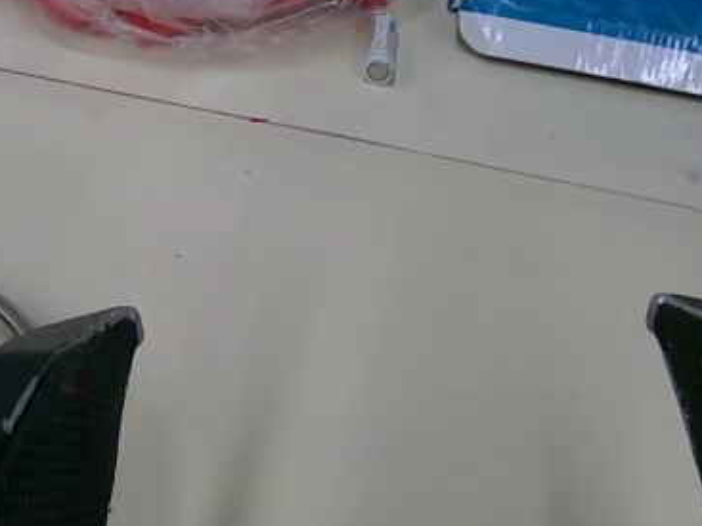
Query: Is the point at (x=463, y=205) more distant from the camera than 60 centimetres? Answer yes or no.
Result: no
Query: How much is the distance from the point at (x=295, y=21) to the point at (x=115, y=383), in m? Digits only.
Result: 0.270
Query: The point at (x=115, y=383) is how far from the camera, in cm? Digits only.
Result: 9.1
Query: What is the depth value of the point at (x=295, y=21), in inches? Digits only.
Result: 13.1
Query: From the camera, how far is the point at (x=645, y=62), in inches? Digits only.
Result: 14.3
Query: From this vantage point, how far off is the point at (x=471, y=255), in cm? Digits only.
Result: 26.5
